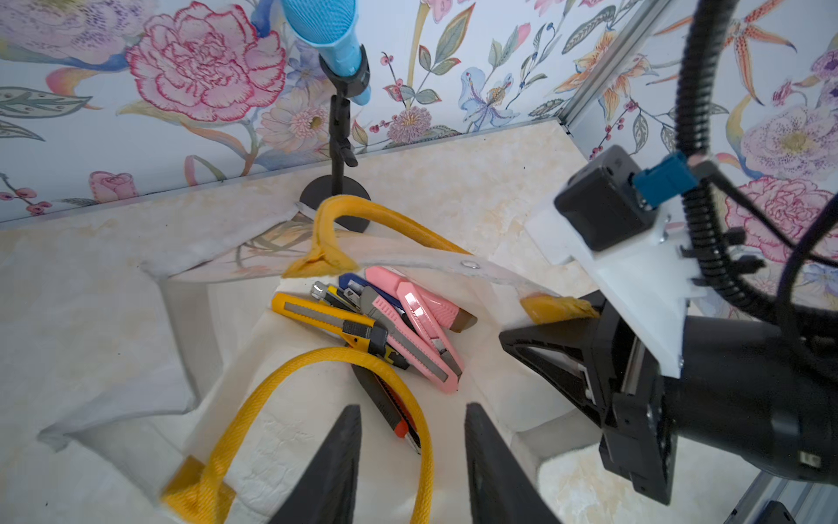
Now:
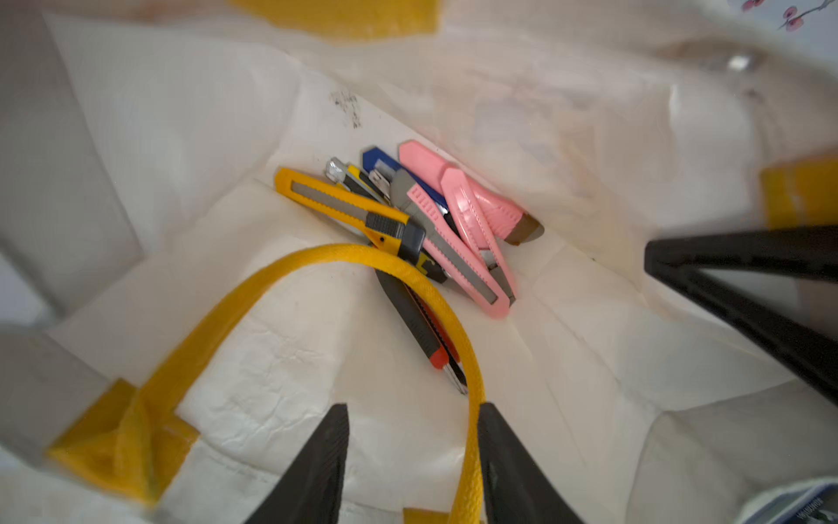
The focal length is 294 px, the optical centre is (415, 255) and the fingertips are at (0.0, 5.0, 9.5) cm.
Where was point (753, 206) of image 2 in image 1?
[526, 314]
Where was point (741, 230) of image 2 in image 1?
[528, 325]
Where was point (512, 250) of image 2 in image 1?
[456, 336]
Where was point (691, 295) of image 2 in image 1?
[523, 362]
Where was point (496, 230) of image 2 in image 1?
[442, 322]
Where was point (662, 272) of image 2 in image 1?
[508, 349]
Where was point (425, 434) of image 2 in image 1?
[391, 488]
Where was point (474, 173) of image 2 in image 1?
[419, 283]
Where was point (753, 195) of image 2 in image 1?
[523, 310]
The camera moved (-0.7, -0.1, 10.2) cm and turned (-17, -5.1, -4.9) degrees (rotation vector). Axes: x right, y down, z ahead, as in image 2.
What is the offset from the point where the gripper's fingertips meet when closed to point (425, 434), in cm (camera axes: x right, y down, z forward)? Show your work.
Match in image 1: (391, 488)
Lens distortion: small
With the camera's turn undone = (391, 488) rotated by (17, 5.1, 4.9) degrees = (406, 368)
Disparity in y = 368 - 434 = -66 px
Pixels from centre = 368 - 255 = 113 px
Depth = (focal length * move down - pixels from centre * move ahead) / disparity = (294 * (-0.1) - 113 * 10.2) / (-66) = (-29.4 - 1152.6) / (-66) = -1182 / (-66) = 17.9 cm
Right of the camera: about 0.7 cm
Down from the camera: about 10.2 cm
From the fingertips = (right, down, depth) - fingertips = (0.7, 10.2, 17.9) - (0.0, 5.0, 9.5) = (0.7, 5.2, 8.4) cm
If I closed now, would that point be between the fingertips? no
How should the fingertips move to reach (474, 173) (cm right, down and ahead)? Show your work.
Match in image 1: (419, 283)
Lens distortion: small, but non-square pixels can throw off triangulation
Depth: about 25.2 cm
Right of the camera: about 5.1 cm
Down from the camera: about -6.6 cm
From the fingertips = (right, down, depth) - fingertips = (5.1, -6.6, 25.2) - (0.0, 5.0, 9.5) = (5.1, -11.6, 15.7) cm
If I closed now, would that point be between the fingertips? no
